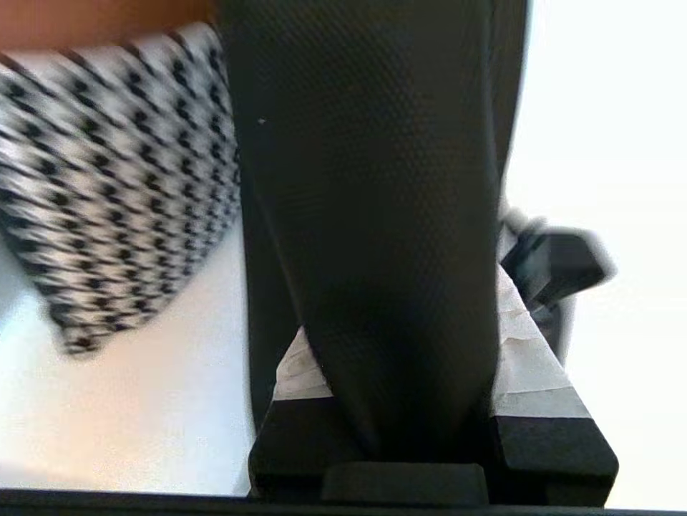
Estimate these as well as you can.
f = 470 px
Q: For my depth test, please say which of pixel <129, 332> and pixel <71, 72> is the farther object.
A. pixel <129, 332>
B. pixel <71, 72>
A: A
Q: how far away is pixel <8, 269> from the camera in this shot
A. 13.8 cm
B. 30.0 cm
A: B
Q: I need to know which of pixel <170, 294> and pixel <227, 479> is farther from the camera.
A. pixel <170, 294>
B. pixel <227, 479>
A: A
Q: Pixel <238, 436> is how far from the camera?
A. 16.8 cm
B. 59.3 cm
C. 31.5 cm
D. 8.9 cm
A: C
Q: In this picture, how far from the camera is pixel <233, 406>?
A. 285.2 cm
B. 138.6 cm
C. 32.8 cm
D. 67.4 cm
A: C
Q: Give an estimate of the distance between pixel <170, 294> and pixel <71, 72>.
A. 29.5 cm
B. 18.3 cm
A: B
